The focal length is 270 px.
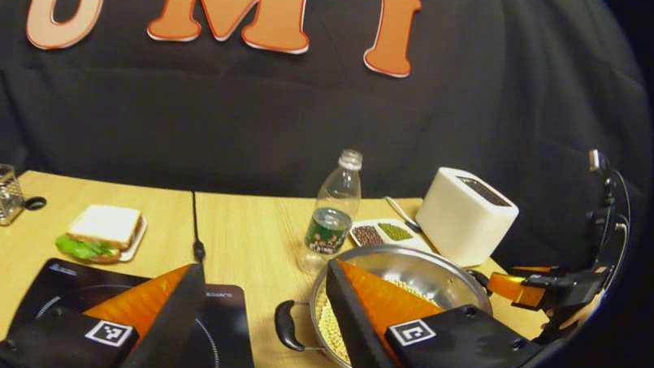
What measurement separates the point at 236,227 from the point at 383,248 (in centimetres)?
28.4

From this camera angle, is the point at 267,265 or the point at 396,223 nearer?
the point at 267,265

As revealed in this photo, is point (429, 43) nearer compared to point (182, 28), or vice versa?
point (182, 28)

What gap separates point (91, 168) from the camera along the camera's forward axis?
0.44 metres

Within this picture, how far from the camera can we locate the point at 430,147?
0.72 metres

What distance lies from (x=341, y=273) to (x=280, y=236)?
0.37m

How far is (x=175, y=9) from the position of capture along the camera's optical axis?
34.4 centimetres

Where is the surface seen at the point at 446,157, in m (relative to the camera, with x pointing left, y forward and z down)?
(-0.382, 0.755, -0.081)

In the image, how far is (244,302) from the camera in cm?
29.1

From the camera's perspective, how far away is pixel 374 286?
0.13 meters

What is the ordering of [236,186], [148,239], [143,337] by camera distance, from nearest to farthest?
1. [143,337]
2. [148,239]
3. [236,186]

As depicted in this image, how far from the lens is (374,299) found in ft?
0.37

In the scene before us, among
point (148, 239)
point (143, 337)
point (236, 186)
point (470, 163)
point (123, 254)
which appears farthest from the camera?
point (470, 163)

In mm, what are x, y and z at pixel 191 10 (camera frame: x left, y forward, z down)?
(251, 358, -400)

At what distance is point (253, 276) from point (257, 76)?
0.43 m

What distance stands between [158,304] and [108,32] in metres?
0.62

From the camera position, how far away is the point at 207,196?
55.1cm

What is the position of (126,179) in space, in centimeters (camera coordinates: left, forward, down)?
(47.5, 48.9, 0.3)

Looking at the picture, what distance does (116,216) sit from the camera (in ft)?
1.12

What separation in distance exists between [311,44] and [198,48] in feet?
0.78

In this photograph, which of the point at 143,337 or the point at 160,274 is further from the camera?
the point at 160,274

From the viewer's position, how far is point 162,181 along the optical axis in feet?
1.71

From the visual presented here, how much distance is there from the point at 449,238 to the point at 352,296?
389mm
